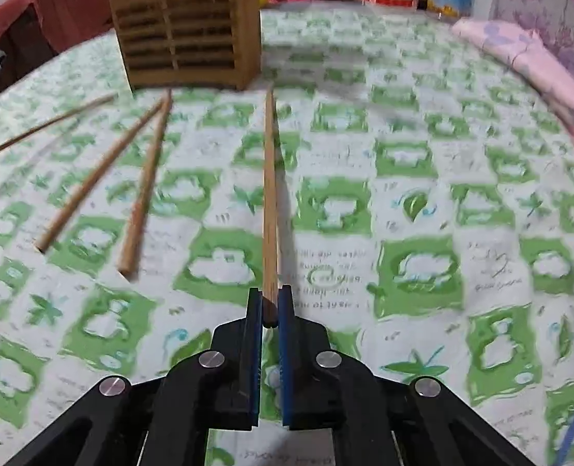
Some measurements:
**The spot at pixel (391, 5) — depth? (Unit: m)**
Its depth is about 0.491 metres.

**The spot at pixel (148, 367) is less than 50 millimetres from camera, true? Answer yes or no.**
No

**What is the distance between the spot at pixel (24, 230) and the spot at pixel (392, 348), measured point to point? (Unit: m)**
About 0.243 metres apart.

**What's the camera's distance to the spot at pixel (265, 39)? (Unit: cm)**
The spot at pixel (265, 39) sits about 39.3 centimetres away.

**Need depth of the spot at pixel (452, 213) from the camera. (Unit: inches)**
Somewhere near 6.7 inches.

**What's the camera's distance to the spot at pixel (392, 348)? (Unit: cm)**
12.5 centimetres or so.

